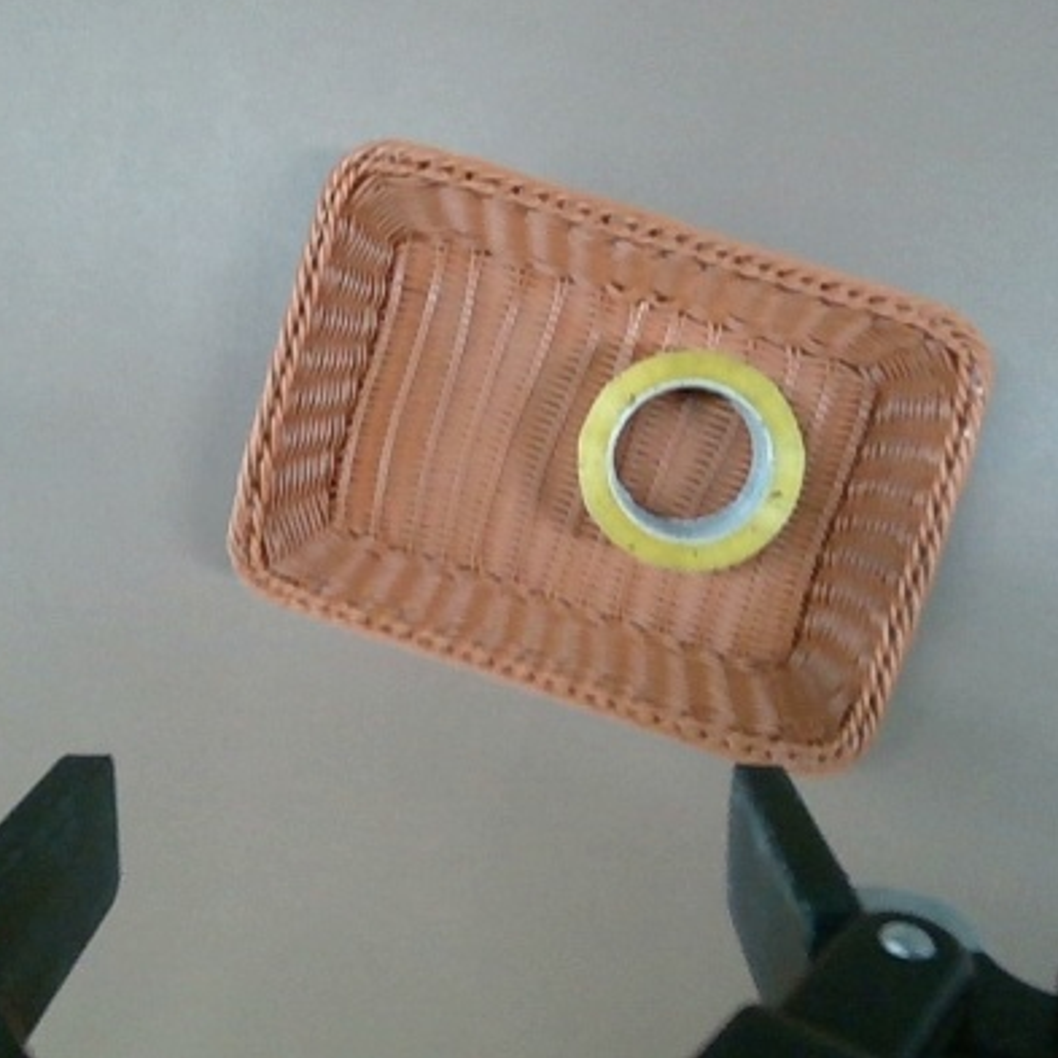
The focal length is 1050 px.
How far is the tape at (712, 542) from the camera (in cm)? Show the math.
Actual span ≈ 11.1 cm
Edges: (580, 460), (803, 460)
Apparent span = 803 − 580 = 223 px
Distance = focal length × actual span / apparent span = 1050 × 11.1 / 223 = 52.3 cm
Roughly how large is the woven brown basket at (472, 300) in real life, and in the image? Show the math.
Actual span ≈ 34.4 cm
Edges: (275, 354), (934, 564)
Apparent span = √((934 − 275)² + (564 − 354)²) = 692 px
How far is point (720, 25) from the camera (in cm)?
56.6
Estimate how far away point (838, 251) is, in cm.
56.8
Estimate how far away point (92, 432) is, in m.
0.607
